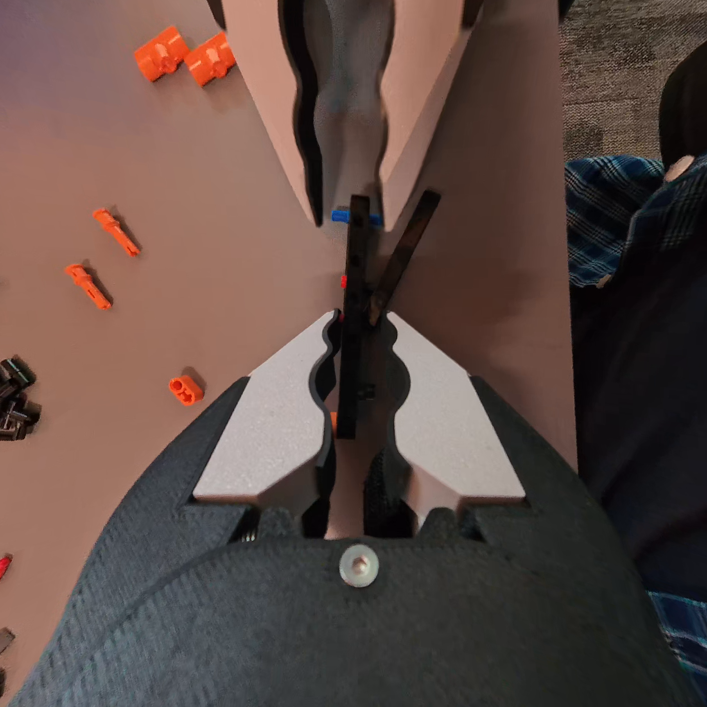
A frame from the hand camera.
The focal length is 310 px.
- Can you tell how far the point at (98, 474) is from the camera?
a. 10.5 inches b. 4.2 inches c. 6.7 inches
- c.
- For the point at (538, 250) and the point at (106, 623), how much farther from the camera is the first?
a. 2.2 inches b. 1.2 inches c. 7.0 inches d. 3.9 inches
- d.
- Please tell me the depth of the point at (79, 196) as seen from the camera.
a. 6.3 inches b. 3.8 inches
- a.
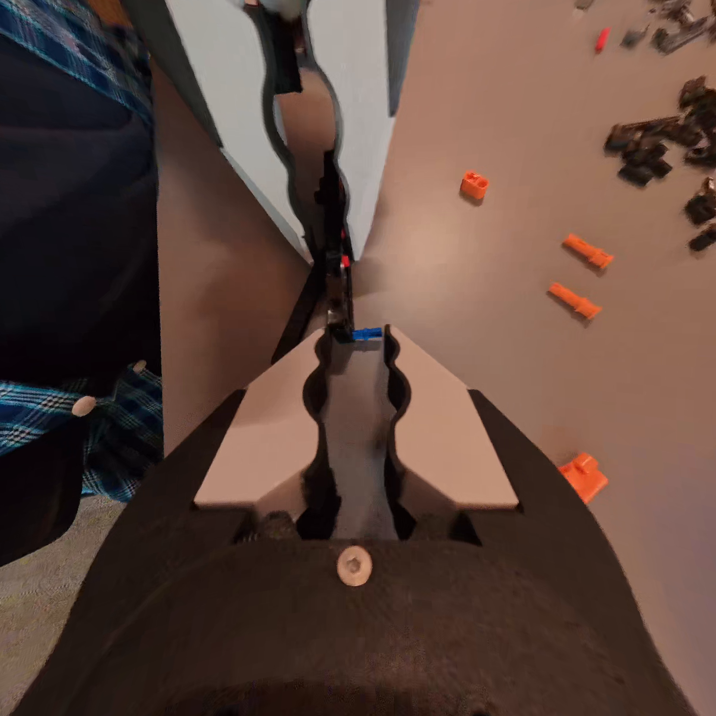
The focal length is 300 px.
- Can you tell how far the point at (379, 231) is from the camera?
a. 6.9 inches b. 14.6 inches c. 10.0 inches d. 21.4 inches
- a.
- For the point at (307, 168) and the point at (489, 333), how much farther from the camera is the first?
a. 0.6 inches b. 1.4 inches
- b.
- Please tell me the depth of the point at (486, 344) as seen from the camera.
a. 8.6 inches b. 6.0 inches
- b.
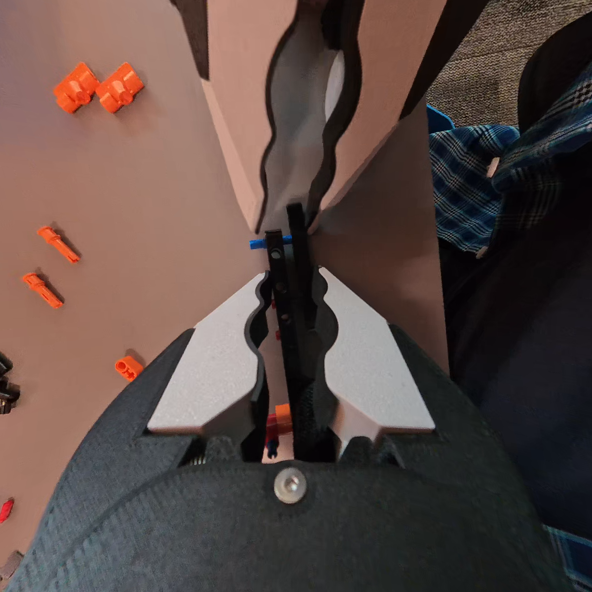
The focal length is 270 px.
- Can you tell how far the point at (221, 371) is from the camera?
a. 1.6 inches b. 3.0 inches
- b.
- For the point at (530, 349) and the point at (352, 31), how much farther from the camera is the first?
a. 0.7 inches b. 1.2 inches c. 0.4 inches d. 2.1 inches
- b.
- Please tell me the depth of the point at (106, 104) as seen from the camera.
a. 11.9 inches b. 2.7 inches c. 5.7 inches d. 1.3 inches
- c.
